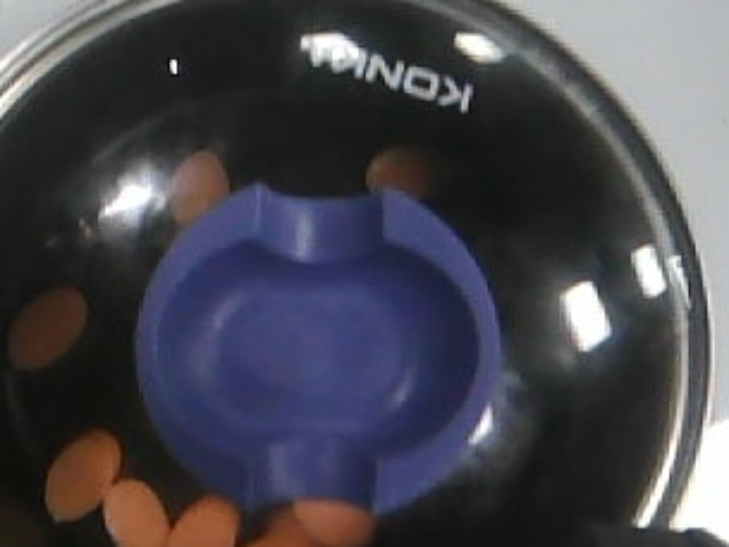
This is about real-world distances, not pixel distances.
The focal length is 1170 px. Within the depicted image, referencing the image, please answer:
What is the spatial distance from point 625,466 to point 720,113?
139mm

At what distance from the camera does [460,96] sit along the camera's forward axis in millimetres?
249

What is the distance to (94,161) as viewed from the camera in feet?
0.98

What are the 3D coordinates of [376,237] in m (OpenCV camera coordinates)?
(0.002, -0.006, 0.200)

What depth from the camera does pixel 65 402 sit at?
1.000ft

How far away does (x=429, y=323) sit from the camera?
0.648 ft

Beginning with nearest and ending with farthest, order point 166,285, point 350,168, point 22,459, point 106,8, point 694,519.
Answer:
1. point 166,285
2. point 106,8
3. point 22,459
4. point 350,168
5. point 694,519

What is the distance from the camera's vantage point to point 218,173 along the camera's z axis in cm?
31.4

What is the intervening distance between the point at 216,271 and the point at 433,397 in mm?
42

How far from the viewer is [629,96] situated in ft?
1.12

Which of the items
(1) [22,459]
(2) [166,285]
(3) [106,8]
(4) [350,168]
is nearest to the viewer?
(2) [166,285]

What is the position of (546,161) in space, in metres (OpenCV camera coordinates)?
(0.037, -0.023, 0.248)

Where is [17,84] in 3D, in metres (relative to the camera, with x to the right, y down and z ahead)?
(-0.070, -0.039, 0.235)

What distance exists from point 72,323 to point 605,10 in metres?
0.17

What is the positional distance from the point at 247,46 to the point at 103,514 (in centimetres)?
11.4

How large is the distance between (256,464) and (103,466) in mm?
107

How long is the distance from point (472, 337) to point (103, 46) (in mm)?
101

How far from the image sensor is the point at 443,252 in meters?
0.20

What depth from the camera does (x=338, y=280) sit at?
7.81 inches

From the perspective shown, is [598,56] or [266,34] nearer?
[266,34]

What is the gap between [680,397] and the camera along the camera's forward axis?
0.802 feet

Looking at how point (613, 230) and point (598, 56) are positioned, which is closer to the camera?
point (613, 230)
